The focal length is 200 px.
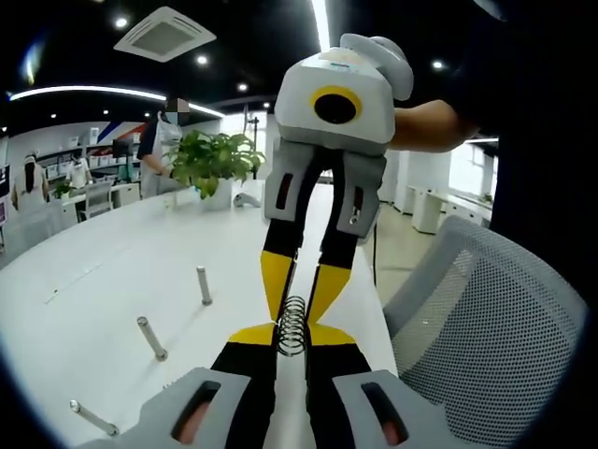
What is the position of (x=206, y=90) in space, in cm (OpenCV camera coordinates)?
(-209.9, -333.8, 344.2)

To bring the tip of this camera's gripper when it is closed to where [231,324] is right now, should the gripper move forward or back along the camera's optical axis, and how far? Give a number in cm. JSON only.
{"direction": "forward", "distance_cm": 10.0}

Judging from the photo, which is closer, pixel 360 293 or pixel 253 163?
pixel 360 293

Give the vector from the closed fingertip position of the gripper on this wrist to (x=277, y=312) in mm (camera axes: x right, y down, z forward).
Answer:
(-15, -5, 7)

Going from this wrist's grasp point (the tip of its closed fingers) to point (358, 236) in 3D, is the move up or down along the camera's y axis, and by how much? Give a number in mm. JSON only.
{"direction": "up", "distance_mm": 56}

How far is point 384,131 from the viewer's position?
9.8 cm

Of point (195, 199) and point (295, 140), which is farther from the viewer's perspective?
point (195, 199)

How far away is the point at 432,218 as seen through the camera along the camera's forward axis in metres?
3.113

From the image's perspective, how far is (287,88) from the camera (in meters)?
0.086

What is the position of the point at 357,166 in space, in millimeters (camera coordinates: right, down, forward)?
(43, -46, 129)

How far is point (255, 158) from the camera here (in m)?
0.785

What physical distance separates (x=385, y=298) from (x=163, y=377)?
5.821 ft

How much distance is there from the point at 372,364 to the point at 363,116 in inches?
8.67

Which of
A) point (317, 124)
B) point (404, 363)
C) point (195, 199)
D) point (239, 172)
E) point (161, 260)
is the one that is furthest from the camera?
point (195, 199)

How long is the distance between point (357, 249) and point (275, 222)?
13.96 inches

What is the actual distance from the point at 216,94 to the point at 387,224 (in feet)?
16.249

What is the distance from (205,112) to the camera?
4.309 metres

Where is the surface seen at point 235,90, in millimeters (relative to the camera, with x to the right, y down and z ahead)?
(-1419, -3345, 3655)

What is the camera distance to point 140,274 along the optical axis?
0.280 m

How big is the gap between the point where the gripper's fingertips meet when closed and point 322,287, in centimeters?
2.7

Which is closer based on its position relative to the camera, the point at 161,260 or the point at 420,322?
the point at 420,322

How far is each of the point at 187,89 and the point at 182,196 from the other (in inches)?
165.61

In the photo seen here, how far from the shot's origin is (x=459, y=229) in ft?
0.599

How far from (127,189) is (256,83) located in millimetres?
3438

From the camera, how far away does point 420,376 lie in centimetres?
14.7

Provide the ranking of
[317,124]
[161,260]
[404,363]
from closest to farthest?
[317,124] < [404,363] < [161,260]

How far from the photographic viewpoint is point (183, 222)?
1.883 feet
